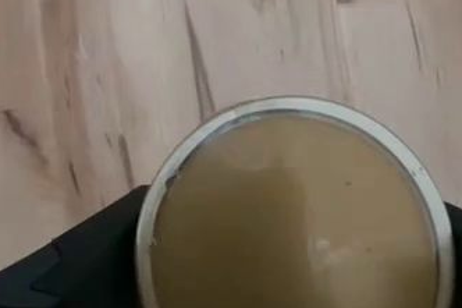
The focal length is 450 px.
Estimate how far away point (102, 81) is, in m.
0.200
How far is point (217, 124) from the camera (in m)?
0.087
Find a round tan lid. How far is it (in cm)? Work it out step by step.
Location: (292, 243)
Endpoints: (137, 237), (451, 237)
Size in the image = 451 − 137 = 314 px
Physical size ≈ 5.9 cm
Depth = focal length × physical size / size in the image = 450 × 5.9 / 314 = 8.5 cm
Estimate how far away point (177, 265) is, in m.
0.081
